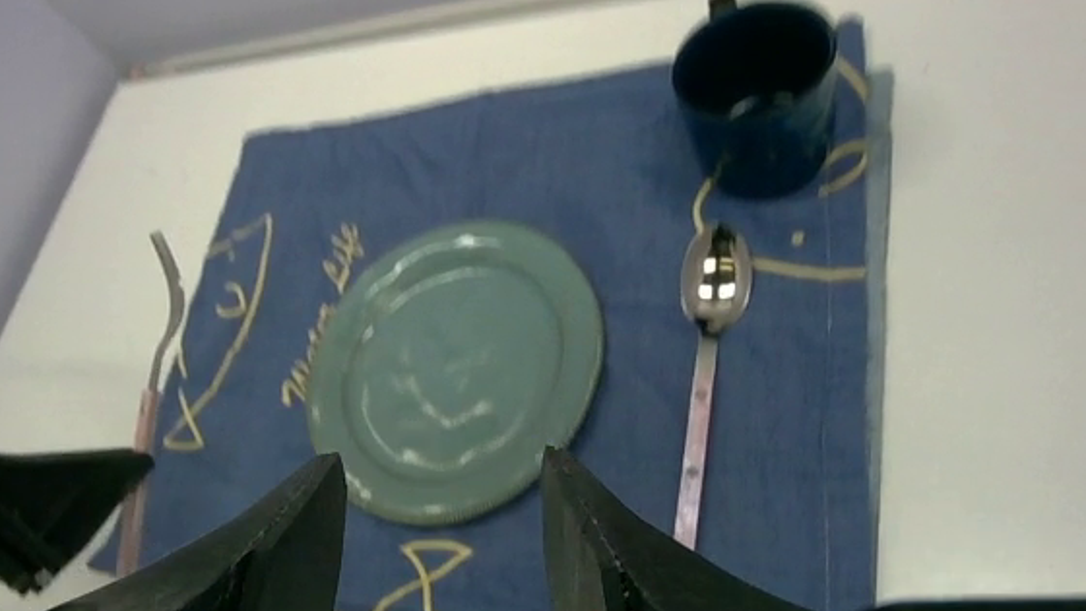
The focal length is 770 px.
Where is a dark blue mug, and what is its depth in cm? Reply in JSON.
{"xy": [757, 68], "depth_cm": 46.3}
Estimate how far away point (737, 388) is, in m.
0.43
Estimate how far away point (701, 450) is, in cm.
42.6
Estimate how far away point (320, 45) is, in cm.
76.9
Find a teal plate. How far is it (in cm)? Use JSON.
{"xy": [458, 359], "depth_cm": 52.1}
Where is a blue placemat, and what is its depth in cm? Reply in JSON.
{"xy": [584, 158], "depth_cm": 54.5}
